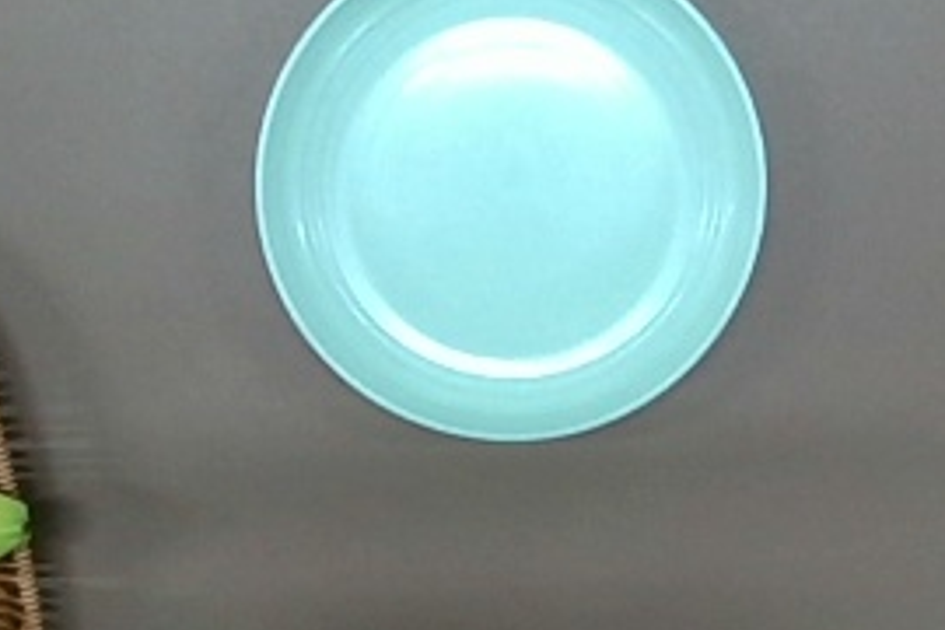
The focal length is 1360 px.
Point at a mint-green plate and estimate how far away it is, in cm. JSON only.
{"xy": [509, 148], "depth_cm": 54.2}
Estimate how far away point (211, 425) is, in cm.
56.2
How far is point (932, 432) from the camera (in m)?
0.562
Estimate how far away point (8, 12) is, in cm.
53.7
